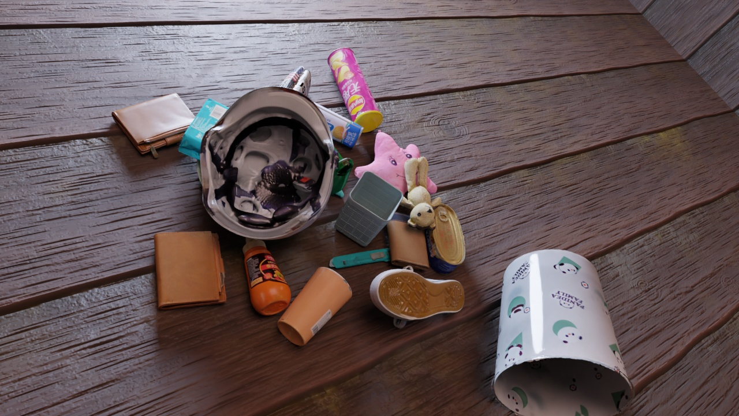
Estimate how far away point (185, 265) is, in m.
0.857
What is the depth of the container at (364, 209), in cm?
103.1
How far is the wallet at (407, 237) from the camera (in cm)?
107.5
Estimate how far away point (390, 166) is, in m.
1.110
